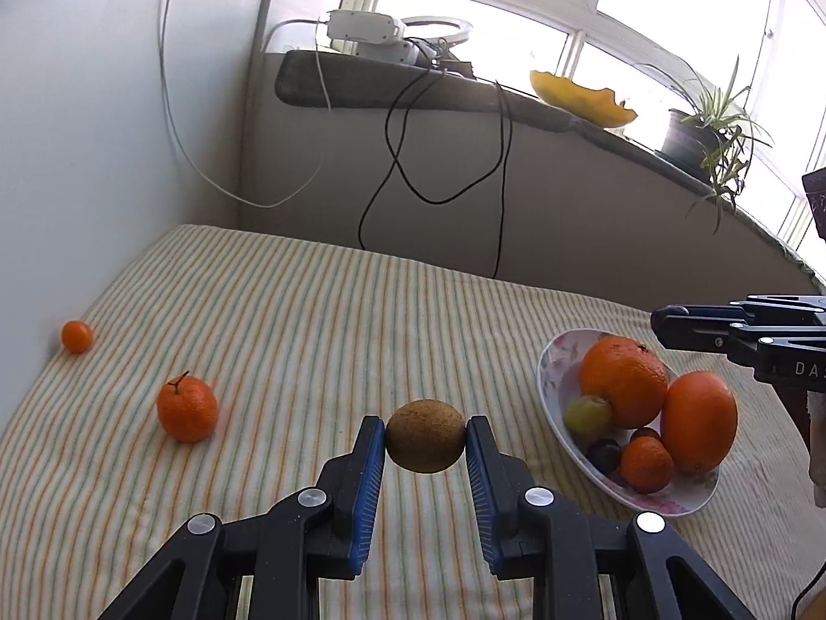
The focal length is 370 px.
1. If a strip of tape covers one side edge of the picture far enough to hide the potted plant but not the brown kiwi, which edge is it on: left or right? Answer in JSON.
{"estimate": "right"}
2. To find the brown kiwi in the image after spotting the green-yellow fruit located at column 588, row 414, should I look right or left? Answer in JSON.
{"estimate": "left"}
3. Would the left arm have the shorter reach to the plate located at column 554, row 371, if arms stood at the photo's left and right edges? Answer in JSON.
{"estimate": "no"}
